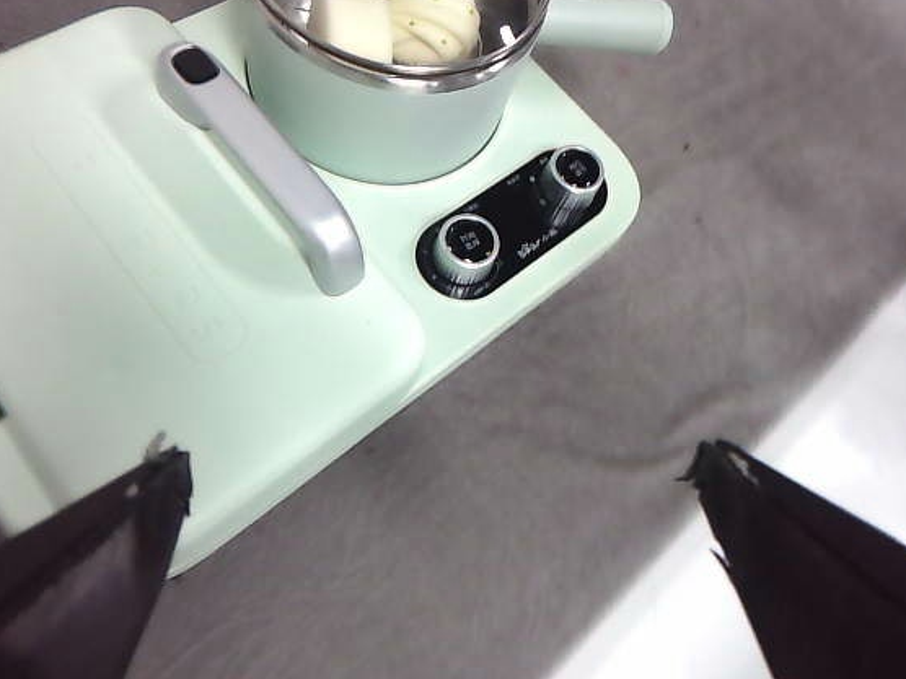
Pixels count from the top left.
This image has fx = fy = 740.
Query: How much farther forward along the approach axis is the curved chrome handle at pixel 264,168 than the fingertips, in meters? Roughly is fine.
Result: 0.22
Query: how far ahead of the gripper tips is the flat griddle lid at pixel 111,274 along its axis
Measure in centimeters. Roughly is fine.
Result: 21
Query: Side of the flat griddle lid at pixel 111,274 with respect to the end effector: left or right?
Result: left
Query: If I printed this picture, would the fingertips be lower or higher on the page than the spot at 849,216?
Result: lower
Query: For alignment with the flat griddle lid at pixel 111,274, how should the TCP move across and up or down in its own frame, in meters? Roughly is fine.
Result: left by 0.15; down by 0.04
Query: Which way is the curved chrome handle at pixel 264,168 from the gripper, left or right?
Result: left
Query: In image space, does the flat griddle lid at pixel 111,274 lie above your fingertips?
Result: yes
